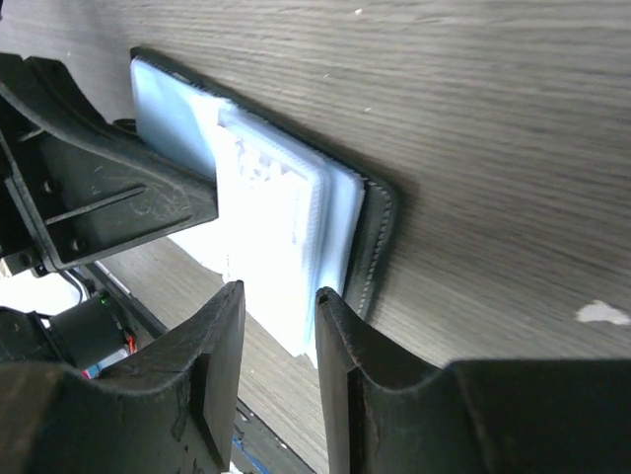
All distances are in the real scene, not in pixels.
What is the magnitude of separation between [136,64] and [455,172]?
0.158m

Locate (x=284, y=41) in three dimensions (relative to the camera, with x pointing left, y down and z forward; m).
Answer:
(0.010, -0.063, 0.138)

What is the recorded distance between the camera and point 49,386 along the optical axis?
0.103 ft

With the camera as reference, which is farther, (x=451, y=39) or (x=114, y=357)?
(x=114, y=357)

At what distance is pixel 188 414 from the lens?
0.201ft

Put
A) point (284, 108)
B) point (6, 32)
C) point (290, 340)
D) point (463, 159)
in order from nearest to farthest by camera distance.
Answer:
1. point (463, 159)
2. point (284, 108)
3. point (290, 340)
4. point (6, 32)

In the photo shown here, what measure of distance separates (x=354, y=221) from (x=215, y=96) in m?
0.080

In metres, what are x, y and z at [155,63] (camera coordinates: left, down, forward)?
(0.073, -0.078, 0.189)

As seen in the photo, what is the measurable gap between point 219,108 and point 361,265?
82 mm

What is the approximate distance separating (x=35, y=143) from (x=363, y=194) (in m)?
0.154

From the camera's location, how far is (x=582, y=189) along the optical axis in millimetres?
96

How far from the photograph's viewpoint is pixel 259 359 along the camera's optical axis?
0.820 feet

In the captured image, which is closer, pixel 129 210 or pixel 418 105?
pixel 418 105

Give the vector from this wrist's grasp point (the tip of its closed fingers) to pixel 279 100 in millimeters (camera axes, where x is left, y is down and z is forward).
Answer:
(0, -68, 1)

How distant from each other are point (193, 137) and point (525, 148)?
13.6cm

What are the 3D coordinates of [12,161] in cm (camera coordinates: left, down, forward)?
(13.2, -3.3, 17.6)

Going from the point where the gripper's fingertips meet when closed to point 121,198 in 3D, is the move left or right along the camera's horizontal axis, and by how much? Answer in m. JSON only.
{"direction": "left", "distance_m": 0.075}

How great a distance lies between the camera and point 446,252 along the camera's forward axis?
12.7 centimetres

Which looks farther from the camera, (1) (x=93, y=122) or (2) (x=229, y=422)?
(1) (x=93, y=122)

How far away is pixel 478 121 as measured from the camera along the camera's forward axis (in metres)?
0.105

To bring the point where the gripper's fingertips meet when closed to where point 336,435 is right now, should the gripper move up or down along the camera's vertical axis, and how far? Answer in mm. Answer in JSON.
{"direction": "down", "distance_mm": 21}

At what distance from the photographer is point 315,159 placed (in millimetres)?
137

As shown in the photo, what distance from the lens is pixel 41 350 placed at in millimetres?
360

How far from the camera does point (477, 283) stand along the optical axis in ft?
0.408

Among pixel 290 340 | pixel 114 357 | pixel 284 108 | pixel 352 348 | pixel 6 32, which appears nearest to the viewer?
pixel 352 348

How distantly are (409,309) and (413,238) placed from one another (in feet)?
0.092

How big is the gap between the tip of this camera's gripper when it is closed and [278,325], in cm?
4.3
